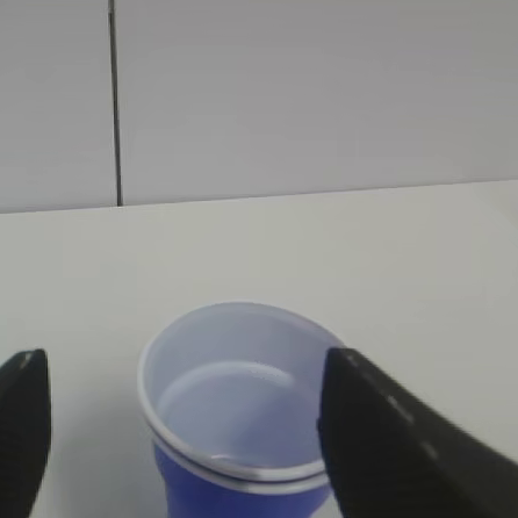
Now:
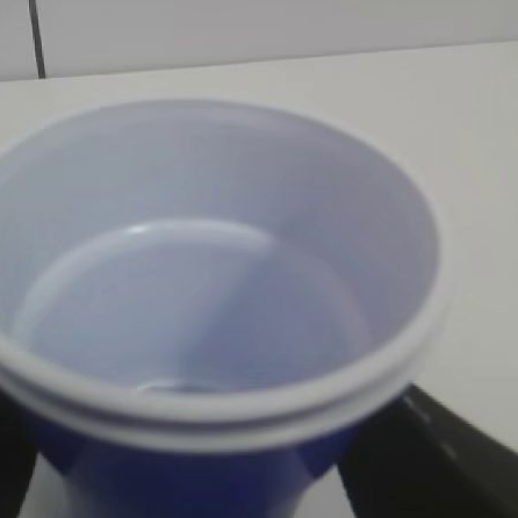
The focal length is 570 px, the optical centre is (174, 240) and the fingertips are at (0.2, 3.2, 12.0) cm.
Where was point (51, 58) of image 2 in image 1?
[128, 191]
